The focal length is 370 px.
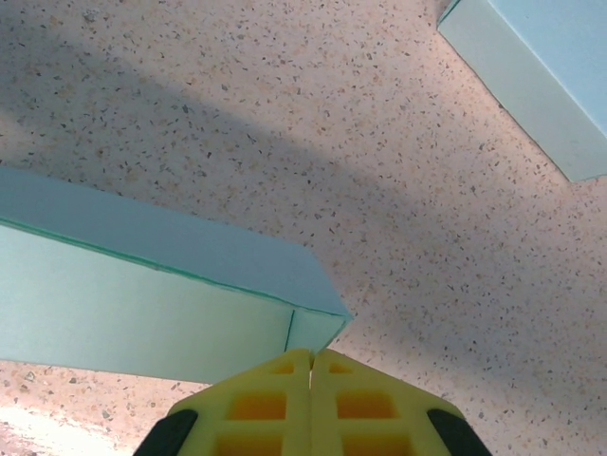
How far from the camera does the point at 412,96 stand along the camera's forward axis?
24.7 centimetres

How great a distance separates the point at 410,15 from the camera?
0.837 ft

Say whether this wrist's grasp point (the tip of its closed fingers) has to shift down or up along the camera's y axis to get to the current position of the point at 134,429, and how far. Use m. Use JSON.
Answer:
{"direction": "down", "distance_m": 0.065}

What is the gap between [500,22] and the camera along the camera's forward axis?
0.732ft

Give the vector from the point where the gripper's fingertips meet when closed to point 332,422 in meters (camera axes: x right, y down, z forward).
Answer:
(0.003, -0.004, -0.033)

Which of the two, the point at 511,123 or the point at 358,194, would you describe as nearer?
the point at 358,194

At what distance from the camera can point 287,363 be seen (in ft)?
0.272

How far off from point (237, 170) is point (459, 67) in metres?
0.174

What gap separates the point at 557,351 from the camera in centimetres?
24.8

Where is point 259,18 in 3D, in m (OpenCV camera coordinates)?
(-0.028, -0.132, 0.229)

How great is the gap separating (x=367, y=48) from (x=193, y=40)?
0.111 metres

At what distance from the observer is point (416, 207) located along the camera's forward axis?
0.779 ft

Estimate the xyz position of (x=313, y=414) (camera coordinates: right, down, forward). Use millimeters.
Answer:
(1, 31, 62)

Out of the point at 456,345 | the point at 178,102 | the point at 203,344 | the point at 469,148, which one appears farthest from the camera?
the point at 469,148

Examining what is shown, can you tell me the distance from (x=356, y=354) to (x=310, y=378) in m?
0.150

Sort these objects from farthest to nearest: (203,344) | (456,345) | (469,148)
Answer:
(469,148) > (456,345) > (203,344)

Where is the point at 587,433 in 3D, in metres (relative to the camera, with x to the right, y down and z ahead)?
(0.188, 0.134, 0.245)

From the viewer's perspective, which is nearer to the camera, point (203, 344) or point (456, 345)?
point (203, 344)

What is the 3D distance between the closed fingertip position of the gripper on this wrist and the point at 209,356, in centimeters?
4.7

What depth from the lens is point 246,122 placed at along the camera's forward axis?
219 mm

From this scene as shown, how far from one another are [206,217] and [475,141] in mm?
187

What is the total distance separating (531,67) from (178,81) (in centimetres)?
21.5

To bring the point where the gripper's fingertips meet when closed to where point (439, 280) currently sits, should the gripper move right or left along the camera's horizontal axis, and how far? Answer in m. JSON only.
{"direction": "right", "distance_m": 0.084}

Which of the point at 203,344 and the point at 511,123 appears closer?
the point at 203,344

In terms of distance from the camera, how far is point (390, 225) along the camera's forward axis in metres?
0.232

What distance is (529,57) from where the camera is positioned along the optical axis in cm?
22.5

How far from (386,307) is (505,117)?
16.3 centimetres
